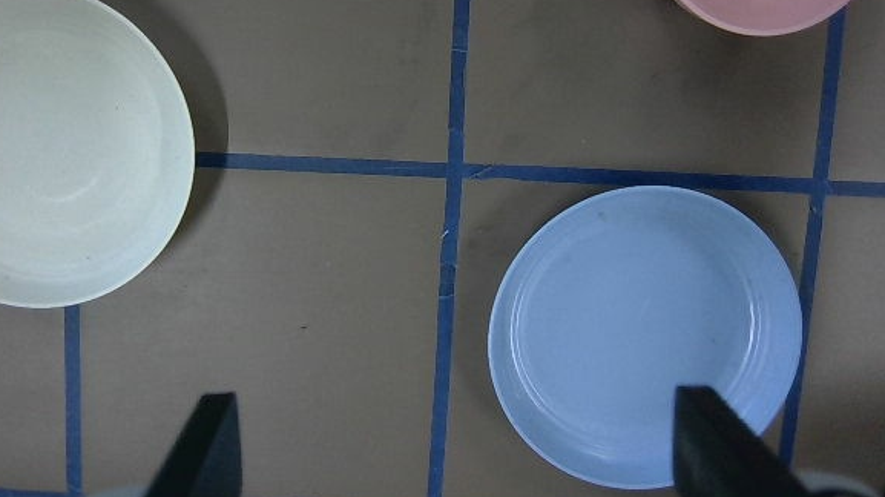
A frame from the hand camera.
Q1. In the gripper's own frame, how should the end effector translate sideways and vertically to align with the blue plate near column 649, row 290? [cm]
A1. right by 15.3cm, then down by 7.0cm

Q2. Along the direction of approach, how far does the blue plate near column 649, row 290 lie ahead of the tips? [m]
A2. 0.306m

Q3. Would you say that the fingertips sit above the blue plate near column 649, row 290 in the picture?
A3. no

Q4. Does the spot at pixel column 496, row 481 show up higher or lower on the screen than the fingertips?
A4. lower

